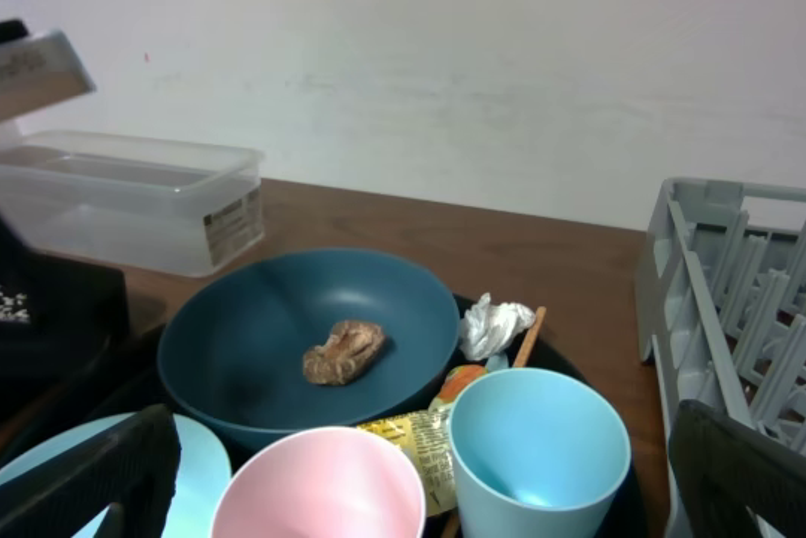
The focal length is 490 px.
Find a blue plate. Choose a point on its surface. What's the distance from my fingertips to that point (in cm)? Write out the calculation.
Where the fingertips would meet: pixel (422, 445), depth ≈ 9.5 cm
Blue plate: pixel (264, 314), depth ≈ 39.8 cm
Ahead = object depth - fingertip depth = 39.8 - 9.5 = 30.3 cm
Right of the fingertips ≈ -13.1 cm
Down from the fingertips ≈ 0.4 cm
Straight-line distance = √(ahead² + right² + down²) = √(30.3² + (-13.1)² + 0.4²) = 33.0 cm
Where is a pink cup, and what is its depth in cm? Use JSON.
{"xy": [330, 483], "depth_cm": 21.2}
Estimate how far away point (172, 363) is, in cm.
30.9
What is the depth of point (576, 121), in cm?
55.1
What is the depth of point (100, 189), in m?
0.445
